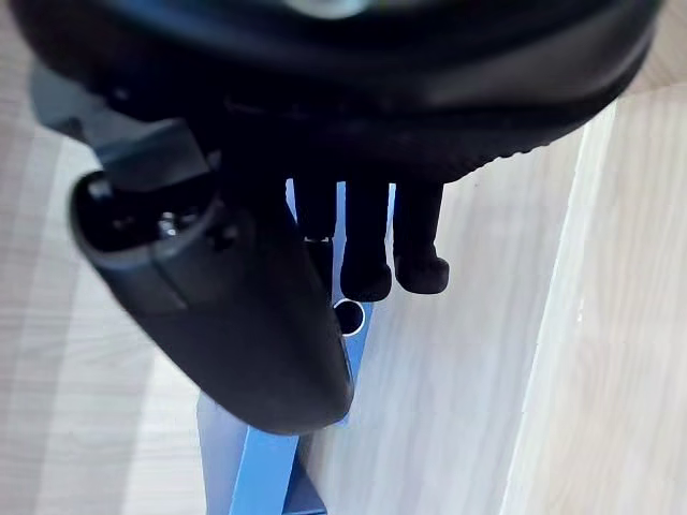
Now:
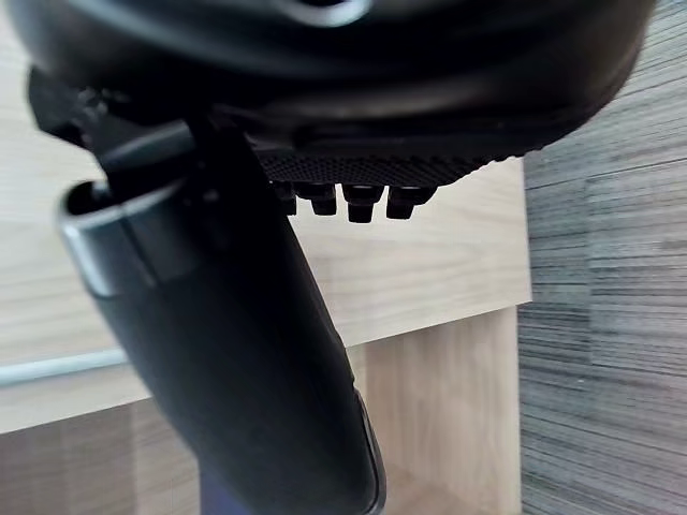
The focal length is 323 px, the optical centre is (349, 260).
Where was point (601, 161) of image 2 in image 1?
out of view
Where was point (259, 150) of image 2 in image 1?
on the gripper
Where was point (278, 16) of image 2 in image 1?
on the gripper
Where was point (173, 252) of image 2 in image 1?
on the gripper
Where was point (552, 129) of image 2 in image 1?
on the gripper
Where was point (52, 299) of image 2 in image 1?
out of view
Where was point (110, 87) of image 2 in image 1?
on the gripper
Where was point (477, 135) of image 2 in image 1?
on the gripper
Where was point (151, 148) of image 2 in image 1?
on the gripper
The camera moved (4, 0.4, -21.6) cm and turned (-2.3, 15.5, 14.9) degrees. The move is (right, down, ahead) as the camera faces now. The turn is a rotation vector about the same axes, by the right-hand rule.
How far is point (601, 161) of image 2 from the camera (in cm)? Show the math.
Match in image 1: out of view, so can't triangulate
Depth by eye ≈ 54.0 cm
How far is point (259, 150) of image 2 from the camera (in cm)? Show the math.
Match in image 1: it moves with the camera, so can't triangulate
Depth by eye ≈ 6.4 cm
